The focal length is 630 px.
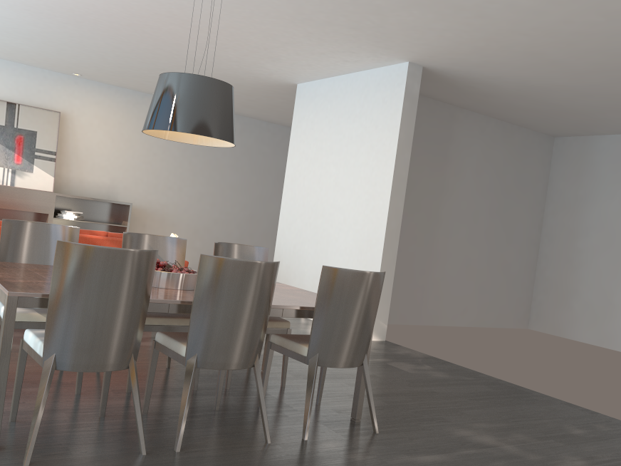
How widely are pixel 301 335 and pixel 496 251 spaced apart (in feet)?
21.3

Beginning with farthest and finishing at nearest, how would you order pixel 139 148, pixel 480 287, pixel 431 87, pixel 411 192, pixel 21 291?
pixel 139 148
pixel 480 287
pixel 411 192
pixel 431 87
pixel 21 291

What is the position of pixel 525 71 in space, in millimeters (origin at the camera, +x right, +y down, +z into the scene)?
(2324, -1742, 6893)

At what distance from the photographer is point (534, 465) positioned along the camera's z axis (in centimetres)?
364

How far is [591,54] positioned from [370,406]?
13.8ft

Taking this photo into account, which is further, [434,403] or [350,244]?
[350,244]

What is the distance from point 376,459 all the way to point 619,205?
7524 mm

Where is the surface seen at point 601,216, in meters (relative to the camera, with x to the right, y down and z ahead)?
(4.36, -0.25, 9.61)

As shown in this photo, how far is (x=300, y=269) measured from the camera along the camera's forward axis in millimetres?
8368

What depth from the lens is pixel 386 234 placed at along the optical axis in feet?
23.3

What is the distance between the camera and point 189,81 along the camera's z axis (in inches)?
140

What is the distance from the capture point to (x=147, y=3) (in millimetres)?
6182

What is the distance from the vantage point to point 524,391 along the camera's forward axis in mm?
5579

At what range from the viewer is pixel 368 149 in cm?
749

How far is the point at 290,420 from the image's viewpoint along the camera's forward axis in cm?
381

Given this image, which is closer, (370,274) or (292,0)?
(370,274)

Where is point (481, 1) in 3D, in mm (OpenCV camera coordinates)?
(1364, -1855, 5094)

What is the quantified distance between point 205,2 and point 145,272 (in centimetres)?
385

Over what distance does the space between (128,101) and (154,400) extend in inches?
326

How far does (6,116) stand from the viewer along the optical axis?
32.1ft

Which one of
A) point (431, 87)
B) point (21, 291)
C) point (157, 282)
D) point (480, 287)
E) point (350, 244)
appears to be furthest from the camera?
point (480, 287)

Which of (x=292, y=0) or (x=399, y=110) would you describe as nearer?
(x=292, y=0)

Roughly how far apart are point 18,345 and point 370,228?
4.01 m
